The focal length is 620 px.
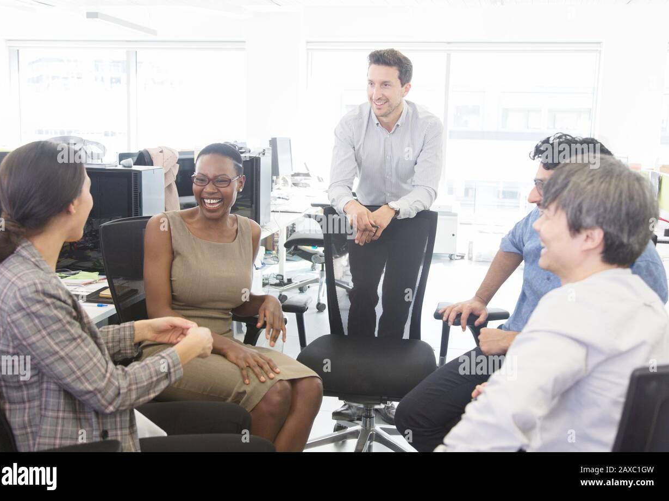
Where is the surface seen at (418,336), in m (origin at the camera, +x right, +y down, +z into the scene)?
(0.33, 0.34, 2.46)

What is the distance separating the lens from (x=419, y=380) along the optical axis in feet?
6.96

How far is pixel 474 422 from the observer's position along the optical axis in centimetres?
106

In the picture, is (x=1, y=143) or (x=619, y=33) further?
(x=1, y=143)

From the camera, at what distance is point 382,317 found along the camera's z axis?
2.46 metres

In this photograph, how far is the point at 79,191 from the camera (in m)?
1.34

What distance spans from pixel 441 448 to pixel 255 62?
723cm

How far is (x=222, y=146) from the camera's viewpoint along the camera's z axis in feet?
7.58

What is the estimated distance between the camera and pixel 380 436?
248cm

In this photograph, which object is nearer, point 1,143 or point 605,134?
point 605,134

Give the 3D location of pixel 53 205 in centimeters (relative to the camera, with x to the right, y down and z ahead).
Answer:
(-59, -10, 130)

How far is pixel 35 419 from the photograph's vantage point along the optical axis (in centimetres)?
125

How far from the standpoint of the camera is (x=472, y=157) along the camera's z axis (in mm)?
8028

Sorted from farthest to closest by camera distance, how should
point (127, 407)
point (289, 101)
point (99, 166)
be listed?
point (289, 101) → point (99, 166) → point (127, 407)

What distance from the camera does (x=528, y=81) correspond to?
7.68m

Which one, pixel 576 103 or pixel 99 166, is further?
pixel 576 103

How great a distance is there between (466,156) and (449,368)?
6.34 metres

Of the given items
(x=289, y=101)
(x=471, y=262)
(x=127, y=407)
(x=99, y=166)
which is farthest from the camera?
(x=289, y=101)

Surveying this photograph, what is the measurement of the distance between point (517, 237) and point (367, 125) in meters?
0.94

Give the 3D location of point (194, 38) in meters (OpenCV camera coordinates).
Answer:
(-1.84, -2.77, 8.03)

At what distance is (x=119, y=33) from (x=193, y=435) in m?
7.86

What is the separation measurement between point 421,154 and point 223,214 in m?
0.99

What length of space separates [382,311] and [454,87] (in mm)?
6003
